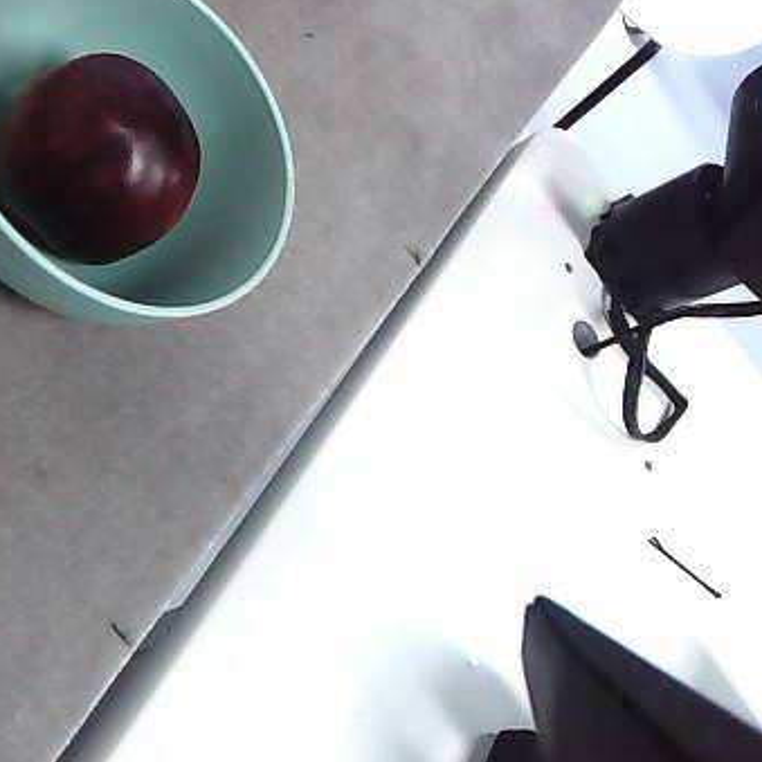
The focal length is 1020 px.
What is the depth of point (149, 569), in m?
0.330
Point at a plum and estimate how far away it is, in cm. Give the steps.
Location: (97, 158)
Endpoints: (29, 87), (171, 228)
Size in pixels = √((171 - 29)² + (228 - 87)²) = 200 px
Real size ≈ 5.9 cm
Distance = focal length · real size / size in pixels = 1020 · 5.9 / 200 = 30.1 cm
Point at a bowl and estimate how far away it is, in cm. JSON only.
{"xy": [252, 228], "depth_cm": 33.3}
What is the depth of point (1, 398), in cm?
31.7
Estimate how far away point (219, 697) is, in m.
0.332
